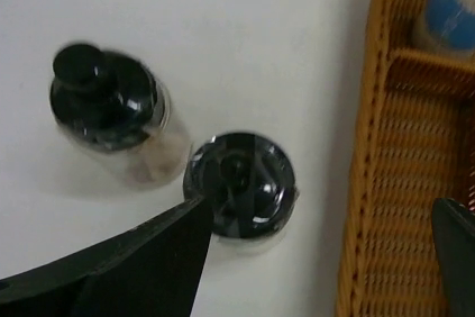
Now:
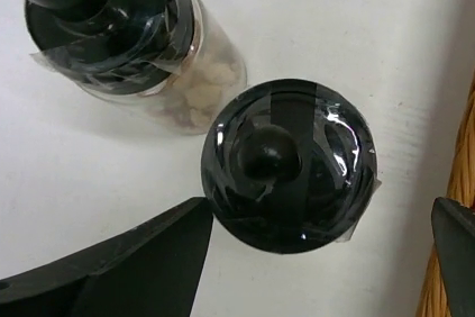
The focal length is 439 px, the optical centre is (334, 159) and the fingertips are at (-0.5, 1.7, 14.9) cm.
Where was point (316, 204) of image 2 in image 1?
[260, 205]
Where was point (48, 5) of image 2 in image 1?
[80, 90]
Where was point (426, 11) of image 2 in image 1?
[317, 88]
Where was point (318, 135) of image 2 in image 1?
[258, 163]
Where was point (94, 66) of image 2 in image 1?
[103, 131]
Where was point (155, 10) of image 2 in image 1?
[144, 94]
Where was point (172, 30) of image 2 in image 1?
[154, 107]
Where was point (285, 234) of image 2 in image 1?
[243, 226]
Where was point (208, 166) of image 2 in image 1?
[188, 188]
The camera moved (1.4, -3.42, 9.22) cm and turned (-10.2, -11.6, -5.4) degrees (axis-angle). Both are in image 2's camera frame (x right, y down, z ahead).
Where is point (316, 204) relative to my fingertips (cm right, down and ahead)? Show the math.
In image 1: (260, 205)
Lens distortion: small
Without the rotation = (260, 205) rotated by (10.2, 11.6, 5.4) degrees = (349, 123)
Parallax in y = 123 - 204 = -81 px
Pixels from centre = 123 - 159 = -36 px
Depth = (focal length * move down - pixels from centre * move ahead) / parallax = (439 * (-3.42) - (-36) * 9.22) / (-81) = (-1501.38 - (-331.92)) / (-81) = -1169.46 / (-81) = 14.4 cm
Right of the camera = (x - centre x) * depth / focal length = (316 - 334) * 14.4 / 439 = -0.6 cm
Down from the camera = (y - centre y) * depth / focal length = (204 - 159) * 14.4 / 439 = 1.5 cm
Offset = (right, down, depth) - fingertips = (-0.6, 1.5, 14.4) - (-0.5, 1.7, 14.9) = (-0.1, -0.2, -0.5) cm
If I closed now, would that point be between the fingertips? yes
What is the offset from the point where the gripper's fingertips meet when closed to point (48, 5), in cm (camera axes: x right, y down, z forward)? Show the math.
In image 1: (80, 90)
Lens distortion: small
Without the rotation = (80, 90) rotated by (10.2, 11.6, 5.4) degrees = (189, -2)
Parallax in x = 189 - 48 = 141 px
Pixels from centre = 189 - 334 = -145 px
Depth = (focal length * move right - pixels from centre * move ahead) / parallax = (439 * 1.4 - (-145) * 9.22) / 141 = (614.6 - (-1336.9)) / 141 = 1951.5 / 141 = 13.8 cm
Right of the camera = (x - centre x) * depth / focal length = (48 - 334) * 13.8 / 439 = -9.0 cm
Down from the camera = (y - centre y) * depth / focal length = (5 - 159) * 13.8 / 439 = -4.8 cm
Offset = (right, down, depth) - fingertips = (-9.0, -4.8, 13.8) - (-0.5, 1.7, 14.9) = (-8.5, -6.5, -1.1) cm
If I closed now, would that point be between the fingertips? no
